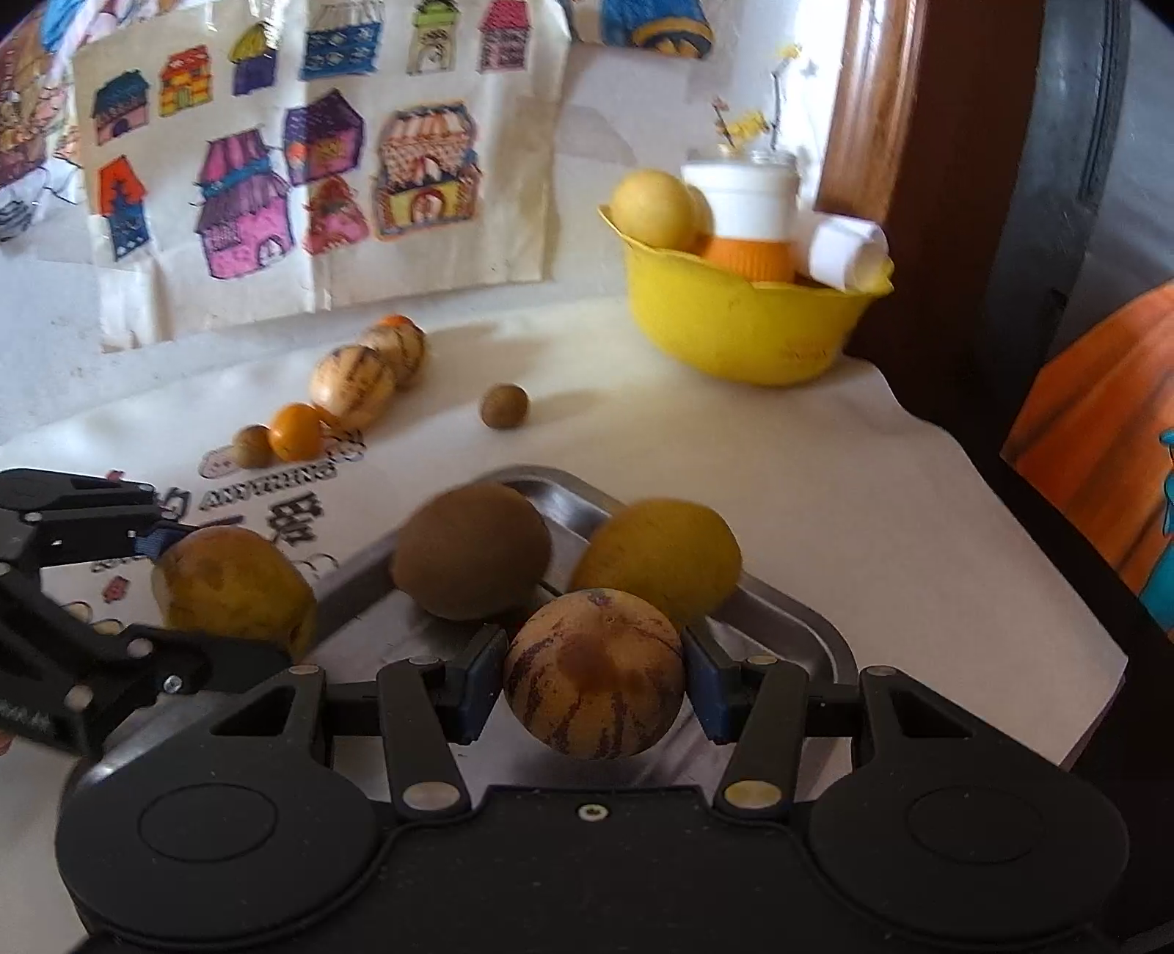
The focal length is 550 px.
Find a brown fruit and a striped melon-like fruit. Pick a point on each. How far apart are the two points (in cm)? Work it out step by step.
Brown fruit: at (470, 562), depth ≈ 20.1 cm
Striped melon-like fruit: at (595, 676), depth ≈ 11.9 cm
Offset in the image plane ≈ 4.9 cm
Depth offset = 20.1 − 11.9 = 8.2 cm
Total distance = √(offset in the image plane² + depth offset²) = √(4.9² + 8.2²) = 9.6 cm
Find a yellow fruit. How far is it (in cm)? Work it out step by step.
Location: (661, 558)
Edge pixels: (596, 532), (737, 583)
Size in the image = √((737 − 596)² + (583 − 532)²) = 150 px
True size ≈ 5.7 cm
Distance from the camera = focal length × true size ÷ size in the image = 550 × 5.7 ÷ 150 = 20.9 cm
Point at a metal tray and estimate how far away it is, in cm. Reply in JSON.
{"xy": [800, 624], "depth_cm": 21.0}
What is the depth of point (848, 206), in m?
0.37
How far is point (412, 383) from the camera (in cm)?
35.4
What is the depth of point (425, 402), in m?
0.34
